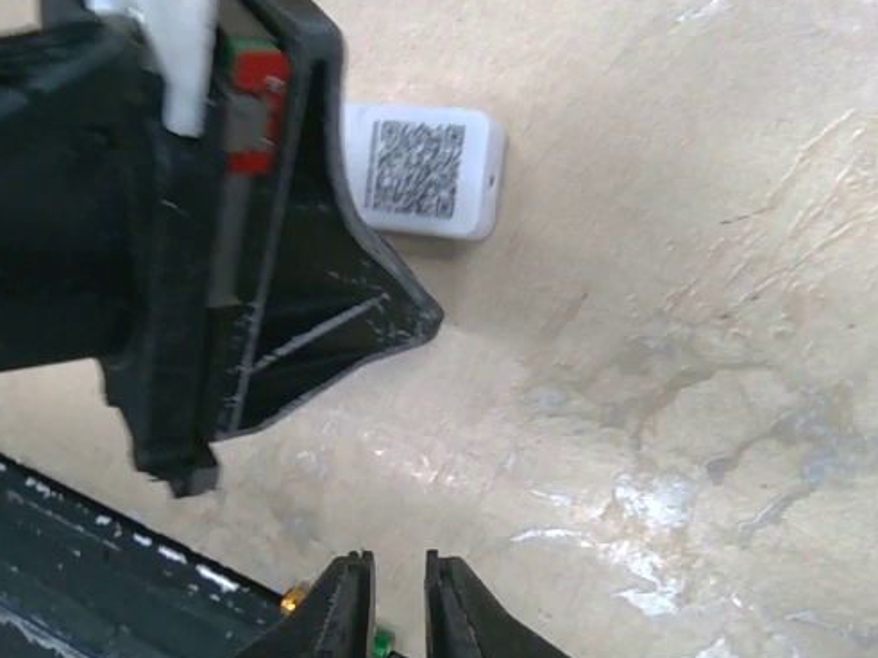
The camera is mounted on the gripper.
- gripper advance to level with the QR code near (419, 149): 126 mm
